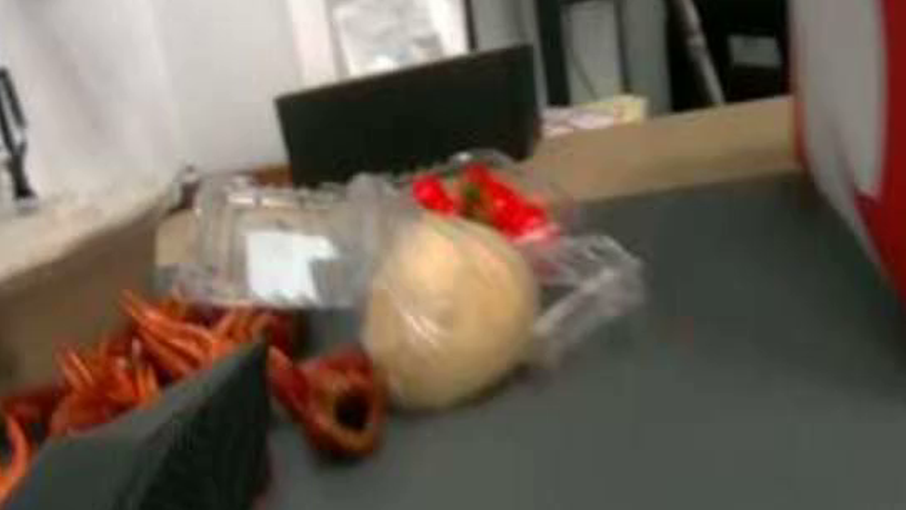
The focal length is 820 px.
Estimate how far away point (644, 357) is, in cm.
34.6
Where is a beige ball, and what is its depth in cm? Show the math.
Position in the image: (452, 306)
Edges: (370, 297), (529, 337)
Span in pixels = sqrt((529 - 370)^2 + (337 - 297)^2) = 164 px
True span: about 6.8 cm
Depth = focal length * true span / span in pixels = 820 * 6.8 / 164 = 34.0 cm
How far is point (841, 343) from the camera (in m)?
0.32
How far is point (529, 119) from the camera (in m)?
0.74
